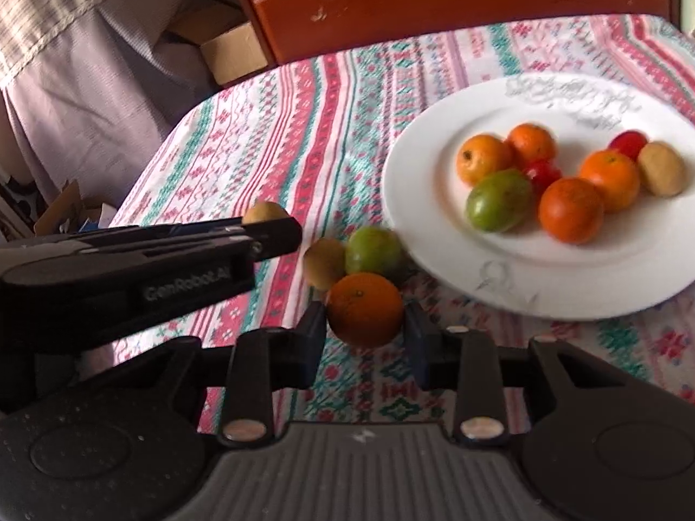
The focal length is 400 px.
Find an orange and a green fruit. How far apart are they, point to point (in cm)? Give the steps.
Orange: at (610, 171), depth ≈ 17.0 cm
Green fruit: at (499, 201), depth ≈ 18.3 cm
Offset across the image ≈ 5.9 cm
Depth offset = 18.3 - 17.0 = 1.3 cm
Straight-line distance = √(offset across the image² + depth offset²) = √(5.9² + 1.3²) = 6.0 cm
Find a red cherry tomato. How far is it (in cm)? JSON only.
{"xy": [631, 142], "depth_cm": 18.8}
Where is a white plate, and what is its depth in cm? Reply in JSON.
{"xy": [652, 249], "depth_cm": 15.4}
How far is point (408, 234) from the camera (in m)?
0.20
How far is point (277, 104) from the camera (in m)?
0.38
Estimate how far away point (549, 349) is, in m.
0.08
